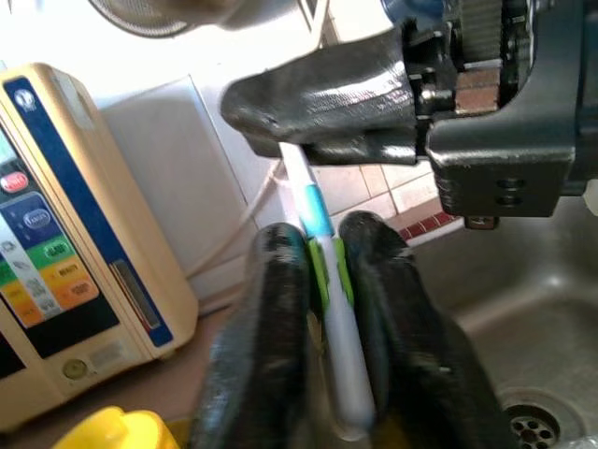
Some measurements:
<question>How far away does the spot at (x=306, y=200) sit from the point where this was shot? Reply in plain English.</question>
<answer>It's about 10.7cm away.</answer>
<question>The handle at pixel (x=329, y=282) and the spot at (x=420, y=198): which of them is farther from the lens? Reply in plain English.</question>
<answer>The spot at (x=420, y=198) sits farther back.</answer>
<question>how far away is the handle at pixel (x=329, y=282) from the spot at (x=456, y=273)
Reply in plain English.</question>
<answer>42.2cm</answer>
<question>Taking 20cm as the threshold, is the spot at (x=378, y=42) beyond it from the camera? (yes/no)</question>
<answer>no</answer>
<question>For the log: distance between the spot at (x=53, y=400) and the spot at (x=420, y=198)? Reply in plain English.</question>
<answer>~48.6cm</answer>
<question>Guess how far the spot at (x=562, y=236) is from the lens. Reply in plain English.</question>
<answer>I'd estimate 44.5cm.</answer>
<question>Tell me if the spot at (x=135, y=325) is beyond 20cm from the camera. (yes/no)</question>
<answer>yes</answer>
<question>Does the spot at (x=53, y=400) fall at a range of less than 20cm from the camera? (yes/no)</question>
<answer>no</answer>
